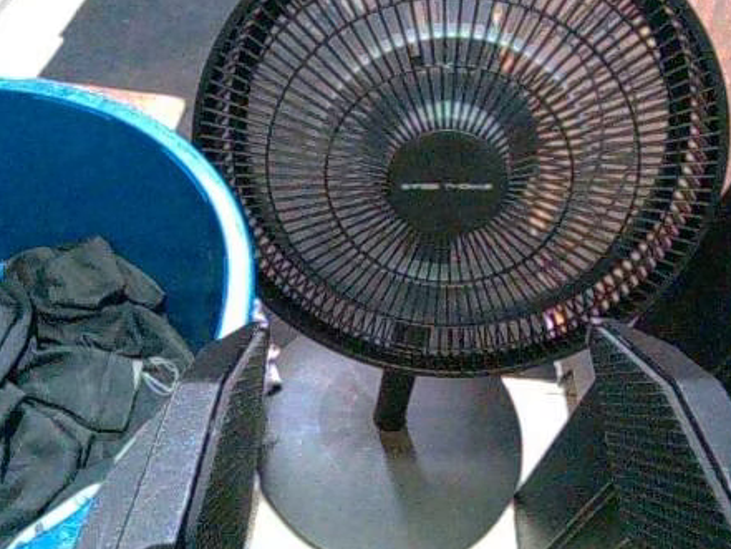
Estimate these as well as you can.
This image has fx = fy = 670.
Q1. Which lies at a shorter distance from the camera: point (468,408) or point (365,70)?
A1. point (365,70)

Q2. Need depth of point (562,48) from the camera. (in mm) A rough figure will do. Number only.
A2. 392

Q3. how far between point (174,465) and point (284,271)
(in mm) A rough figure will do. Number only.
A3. 412

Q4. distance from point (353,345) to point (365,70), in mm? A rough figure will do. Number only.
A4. 210

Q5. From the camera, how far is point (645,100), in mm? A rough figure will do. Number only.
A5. 404

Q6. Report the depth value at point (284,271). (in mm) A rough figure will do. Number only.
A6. 488

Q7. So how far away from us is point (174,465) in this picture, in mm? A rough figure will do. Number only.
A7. 78

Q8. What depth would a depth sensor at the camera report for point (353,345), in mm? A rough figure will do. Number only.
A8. 519

